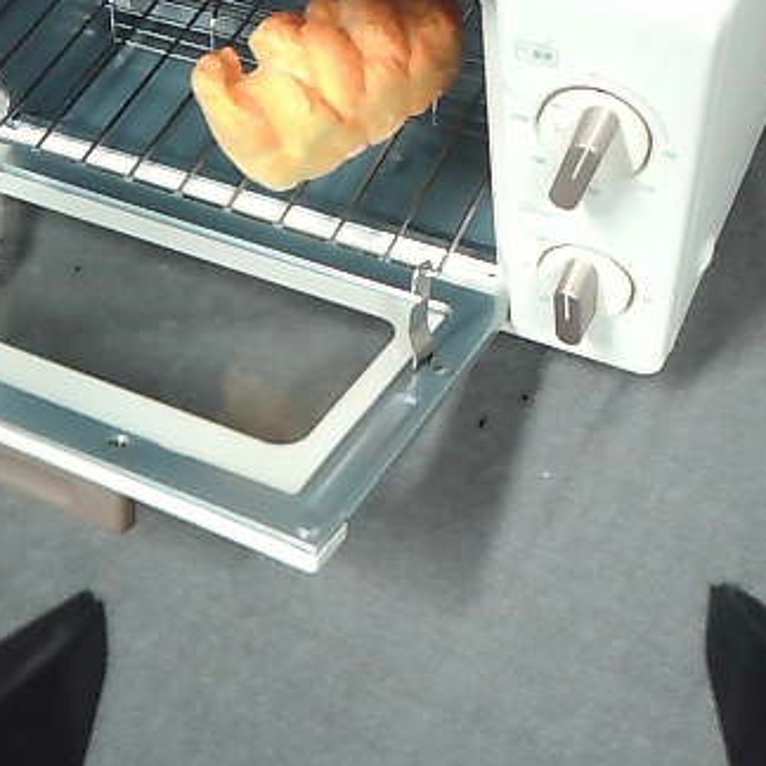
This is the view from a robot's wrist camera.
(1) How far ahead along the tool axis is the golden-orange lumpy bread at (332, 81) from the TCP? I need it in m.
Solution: That'd be 0.289 m.
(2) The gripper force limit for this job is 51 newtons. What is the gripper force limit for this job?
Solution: 51 newtons
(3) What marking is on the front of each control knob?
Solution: A thin white line
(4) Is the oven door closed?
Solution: No, it is open.
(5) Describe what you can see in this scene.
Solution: A white toaster oven sits on a grey surface with its door hanging open. A golden-orange loaf of bread rests on the wire rack, and two knobs are on the panel to the right. The dark tips of a gripper show at the lower left and right corners.
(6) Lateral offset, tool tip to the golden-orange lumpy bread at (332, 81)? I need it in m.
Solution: 0.026 m left to line up with the golden-orange lumpy bread at (332, 81).
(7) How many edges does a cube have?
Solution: 12 edges
